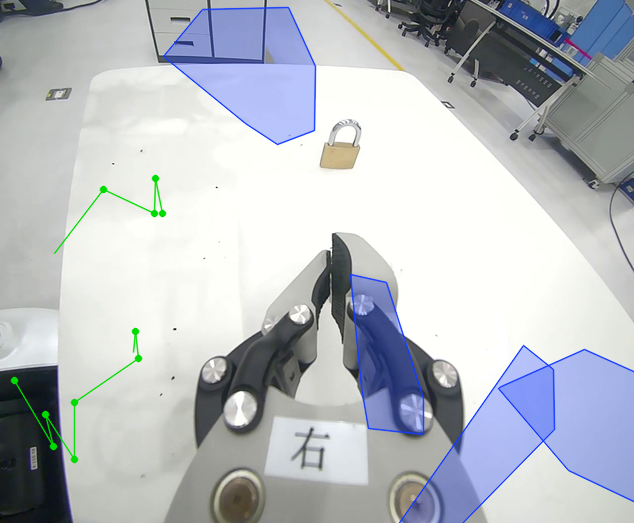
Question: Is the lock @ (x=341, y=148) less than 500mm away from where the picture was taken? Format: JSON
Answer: {"value": true}

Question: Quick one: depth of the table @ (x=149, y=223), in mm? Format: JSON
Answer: {"value_mm": 224}

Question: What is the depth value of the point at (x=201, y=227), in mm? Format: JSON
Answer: {"value_mm": 232}

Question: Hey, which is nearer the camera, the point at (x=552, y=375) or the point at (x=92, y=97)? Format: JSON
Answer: {"value": "point at (x=552, y=375)"}

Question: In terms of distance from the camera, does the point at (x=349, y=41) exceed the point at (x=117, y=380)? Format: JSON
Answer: {"value": true}

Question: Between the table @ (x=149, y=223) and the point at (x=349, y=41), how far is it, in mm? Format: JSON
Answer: {"value_mm": 3370}

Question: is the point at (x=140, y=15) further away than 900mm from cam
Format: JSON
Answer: {"value": true}

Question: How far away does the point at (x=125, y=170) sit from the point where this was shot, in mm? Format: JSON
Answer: {"value_mm": 251}

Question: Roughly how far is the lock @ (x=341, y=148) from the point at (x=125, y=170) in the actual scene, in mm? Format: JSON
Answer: {"value_mm": 253}

